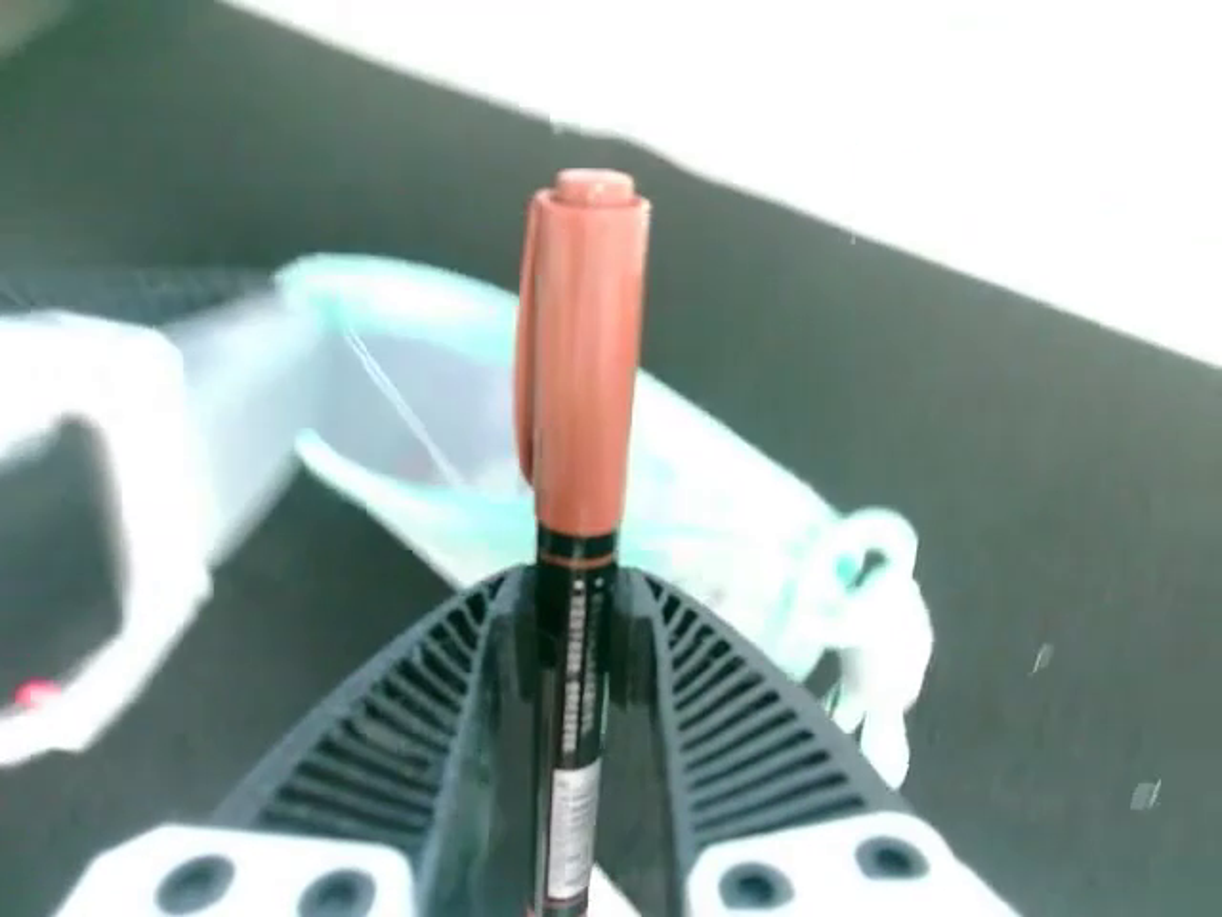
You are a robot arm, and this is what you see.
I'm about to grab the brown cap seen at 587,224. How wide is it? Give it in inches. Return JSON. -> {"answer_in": 0.7}
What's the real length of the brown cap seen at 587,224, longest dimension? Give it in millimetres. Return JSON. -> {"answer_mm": 50}
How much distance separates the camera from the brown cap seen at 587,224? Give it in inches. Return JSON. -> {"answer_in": 4.1}
